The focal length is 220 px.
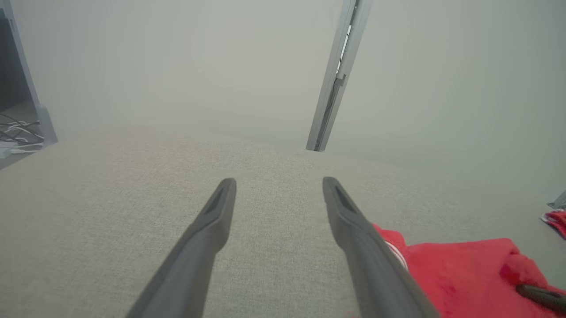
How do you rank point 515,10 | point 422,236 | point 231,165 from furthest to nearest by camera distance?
point 515,10 > point 231,165 > point 422,236

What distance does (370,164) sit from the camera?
44.8 cm

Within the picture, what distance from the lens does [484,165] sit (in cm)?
74.9

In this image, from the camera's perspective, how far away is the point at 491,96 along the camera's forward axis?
25.18 inches

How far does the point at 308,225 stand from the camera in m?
0.253

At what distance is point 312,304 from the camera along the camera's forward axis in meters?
0.179

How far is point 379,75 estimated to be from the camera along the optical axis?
63.8 cm

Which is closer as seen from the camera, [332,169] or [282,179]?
[282,179]

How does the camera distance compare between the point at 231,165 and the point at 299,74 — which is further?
the point at 299,74

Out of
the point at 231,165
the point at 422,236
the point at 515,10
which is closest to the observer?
the point at 422,236

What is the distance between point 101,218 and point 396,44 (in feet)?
2.414

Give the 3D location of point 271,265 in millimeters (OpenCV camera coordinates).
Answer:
(-9, 105, 203)

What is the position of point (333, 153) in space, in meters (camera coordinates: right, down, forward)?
(0.187, 0.000, 0.774)

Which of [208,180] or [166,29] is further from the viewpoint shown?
[166,29]

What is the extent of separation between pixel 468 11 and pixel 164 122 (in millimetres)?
949

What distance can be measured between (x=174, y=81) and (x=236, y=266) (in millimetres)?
637

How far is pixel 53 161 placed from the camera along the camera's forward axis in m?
0.292

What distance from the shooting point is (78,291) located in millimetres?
159

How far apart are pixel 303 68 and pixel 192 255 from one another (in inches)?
25.19

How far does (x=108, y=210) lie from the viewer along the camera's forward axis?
0.753 feet

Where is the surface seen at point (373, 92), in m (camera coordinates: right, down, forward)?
(0.285, -0.187, 0.663)

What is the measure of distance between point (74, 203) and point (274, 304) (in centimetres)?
23.9

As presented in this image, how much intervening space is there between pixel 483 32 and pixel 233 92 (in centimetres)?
72.9
